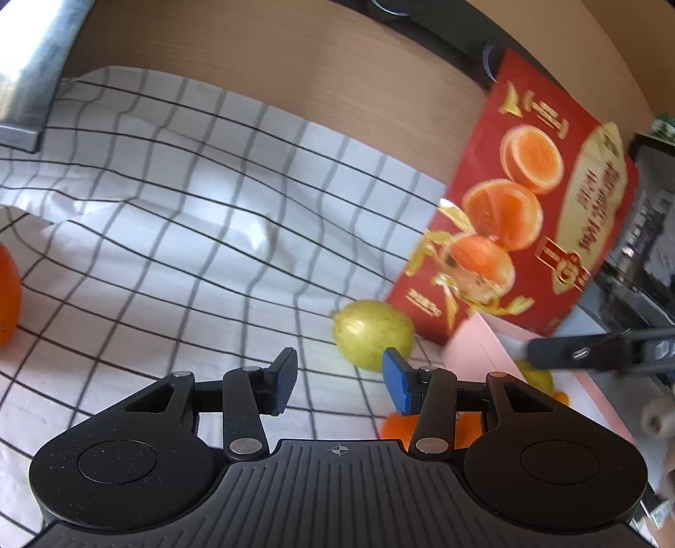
Prompt: farther from camera: the spot at pixel 168,493 or the checked cloth at 177,236?
(A) the checked cloth at 177,236
(B) the spot at pixel 168,493
Response: (A)

Prompt: farther from camera: the open box at 476,350 or the lemon at 373,333?
(A) the open box
(B) the lemon
Response: (A)

Prompt: farther from camera: the spot at pixel 329,461 or the spot at pixel 279,267?
(A) the spot at pixel 329,461
(B) the spot at pixel 279,267
Response: (B)

Prompt: Can you tell how far the snack bag at 519,219 is from the camera?
(A) 287 mm
(B) 571 mm
Response: (A)

